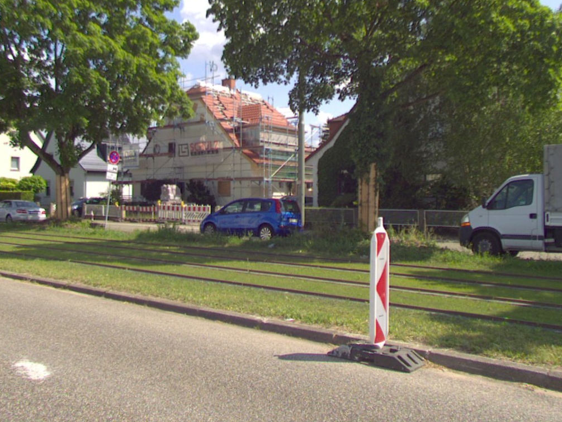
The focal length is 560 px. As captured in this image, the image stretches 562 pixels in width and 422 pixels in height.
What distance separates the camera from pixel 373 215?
16765 millimetres

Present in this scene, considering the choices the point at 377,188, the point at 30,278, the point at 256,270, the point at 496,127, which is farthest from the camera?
the point at 496,127

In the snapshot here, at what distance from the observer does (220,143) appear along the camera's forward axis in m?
37.3

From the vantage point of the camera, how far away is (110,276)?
10683mm

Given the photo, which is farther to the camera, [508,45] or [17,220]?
[17,220]

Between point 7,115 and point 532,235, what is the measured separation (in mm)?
22256

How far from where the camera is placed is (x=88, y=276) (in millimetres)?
10199

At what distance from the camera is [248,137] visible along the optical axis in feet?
128

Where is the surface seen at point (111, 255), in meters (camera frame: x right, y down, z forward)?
(-4.58, 1.17, 14.81)

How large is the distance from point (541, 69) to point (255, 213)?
9.53m

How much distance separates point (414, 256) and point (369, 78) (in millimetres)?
5390

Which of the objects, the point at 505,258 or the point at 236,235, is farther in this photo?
the point at 236,235

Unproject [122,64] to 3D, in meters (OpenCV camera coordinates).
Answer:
(-6.70, -6.02, 22.78)

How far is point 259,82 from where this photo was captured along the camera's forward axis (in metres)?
19.2

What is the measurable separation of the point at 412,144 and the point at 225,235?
33.2 ft

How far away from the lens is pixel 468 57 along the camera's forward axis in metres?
14.5

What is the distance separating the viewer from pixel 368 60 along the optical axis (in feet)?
52.4

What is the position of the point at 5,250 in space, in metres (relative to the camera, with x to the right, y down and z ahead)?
(-8.21, 1.15, 16.08)

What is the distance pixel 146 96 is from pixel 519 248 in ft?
64.9

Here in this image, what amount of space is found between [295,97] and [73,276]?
11164 millimetres

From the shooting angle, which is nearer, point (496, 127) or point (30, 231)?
point (496, 127)

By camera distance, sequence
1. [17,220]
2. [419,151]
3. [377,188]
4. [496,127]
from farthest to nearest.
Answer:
[17,220]
[419,151]
[496,127]
[377,188]

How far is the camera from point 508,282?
10.6 metres
